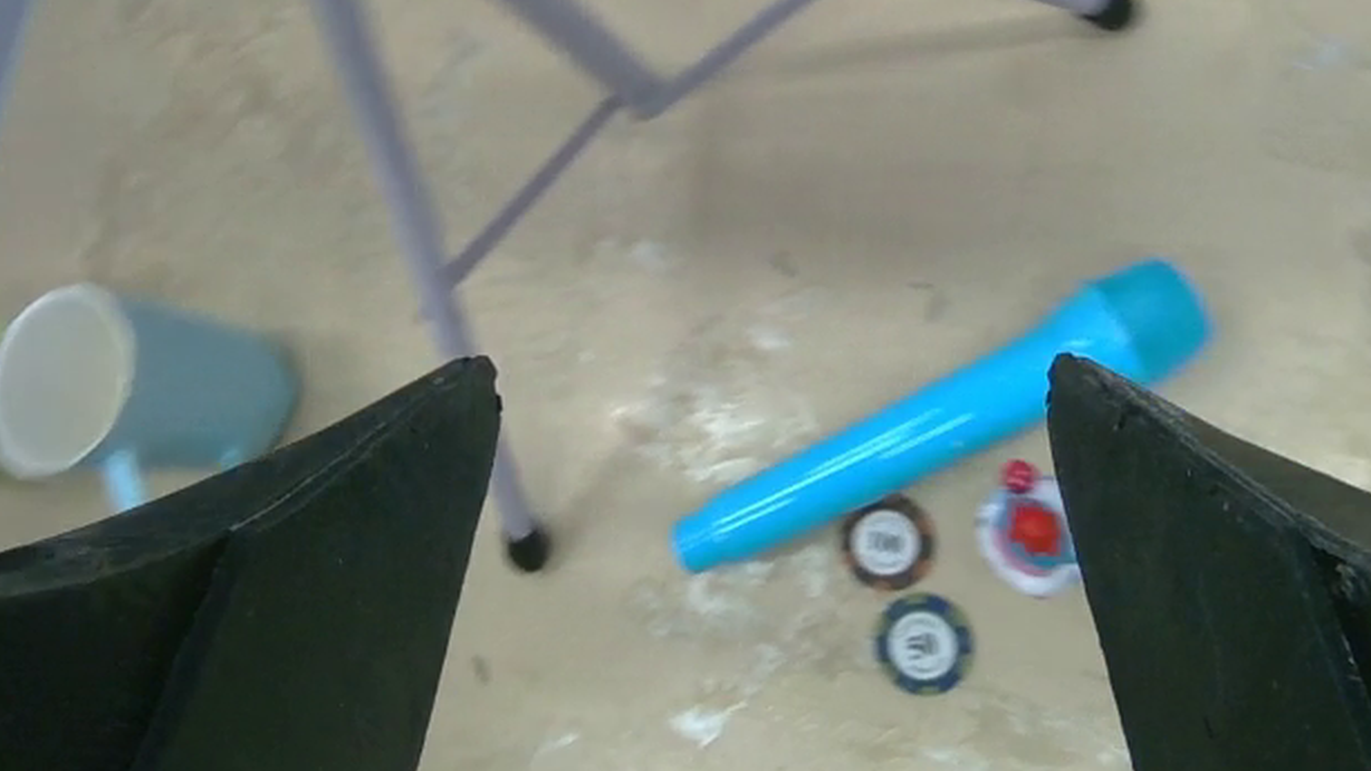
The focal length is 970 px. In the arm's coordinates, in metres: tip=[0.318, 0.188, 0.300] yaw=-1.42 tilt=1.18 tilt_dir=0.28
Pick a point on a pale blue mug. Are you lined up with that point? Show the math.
Pale blue mug: pixel (146, 383)
Spot straight below the gripper: (974, 546)
Offset right in the picture ≈ -0.335 m
Offset up in the picture ≈ 0.065 m
Picture right, in the arm's axes = (cos(yaw), sin(yaw)) = (cos(-1.42), sin(-1.42)) = (0.150, -0.989)
Picture up, in the arm's axes = (-sin(yaw), cos(yaw)) = (0.989, 0.150)
Move = offset right × picture right + offset up × picture up = -0.335 × (0.150, -0.989) + 0.065 × (0.989, 0.150) = (0.014, 0.341) m
Target = tip + move = (0.318, 0.188) + (0.014, 0.341) = (0.332, 0.529) m
Length of the move = √(0.014² + 0.341²) = 0.341 m
Lined up (within 0.02 m)? 0.341 ≥ 0.02, so no
